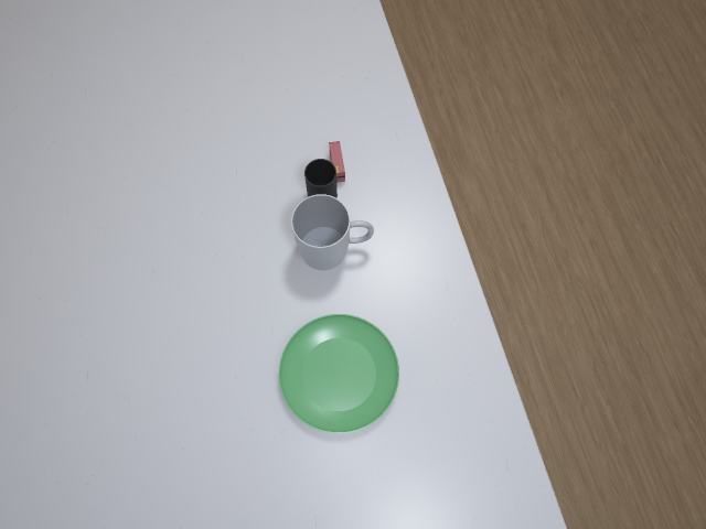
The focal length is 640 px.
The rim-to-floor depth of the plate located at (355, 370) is 0.016 meters.
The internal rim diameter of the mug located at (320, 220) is 0.086 meters.
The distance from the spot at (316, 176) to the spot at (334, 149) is 0.059 meters.
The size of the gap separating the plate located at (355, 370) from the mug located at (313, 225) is 0.080 meters.
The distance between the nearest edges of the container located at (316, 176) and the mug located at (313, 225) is 0.029 meters.
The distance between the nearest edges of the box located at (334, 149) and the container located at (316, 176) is 0.006 meters.
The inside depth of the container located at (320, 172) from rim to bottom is 0.079 meters.
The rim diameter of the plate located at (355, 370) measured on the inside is 0.182 meters.
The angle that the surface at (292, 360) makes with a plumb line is 69°.
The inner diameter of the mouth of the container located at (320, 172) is 0.048 meters.
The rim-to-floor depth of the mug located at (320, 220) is 0.110 meters.
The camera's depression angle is 69°.
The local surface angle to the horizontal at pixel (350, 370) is 0°.
